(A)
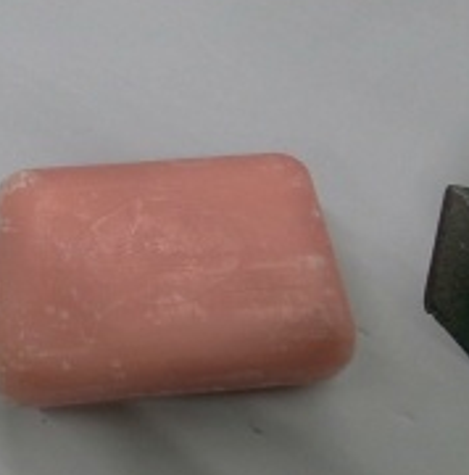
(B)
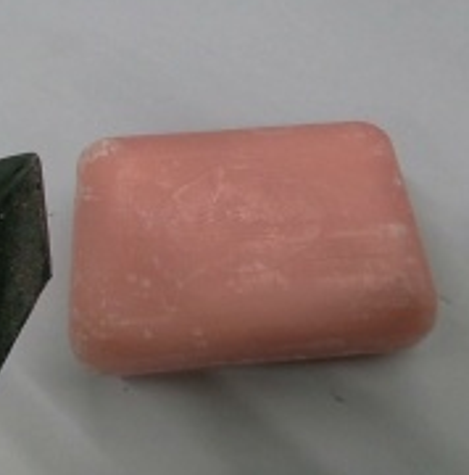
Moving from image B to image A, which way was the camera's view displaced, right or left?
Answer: Right.
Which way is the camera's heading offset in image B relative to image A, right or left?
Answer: Left.
